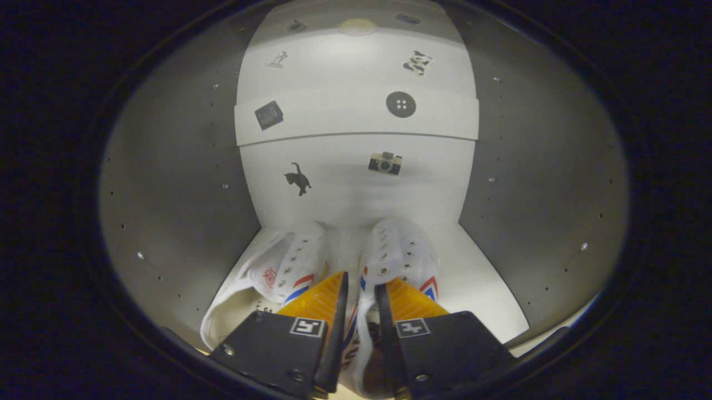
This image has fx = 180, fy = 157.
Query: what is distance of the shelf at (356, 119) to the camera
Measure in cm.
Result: 20.3 cm
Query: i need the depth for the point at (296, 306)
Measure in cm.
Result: 8.7 cm
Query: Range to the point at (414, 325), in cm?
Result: 6.6 cm
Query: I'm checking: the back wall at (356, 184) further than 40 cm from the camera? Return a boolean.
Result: false
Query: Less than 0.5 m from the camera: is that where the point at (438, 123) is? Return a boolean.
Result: true
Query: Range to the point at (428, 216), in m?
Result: 0.279 m
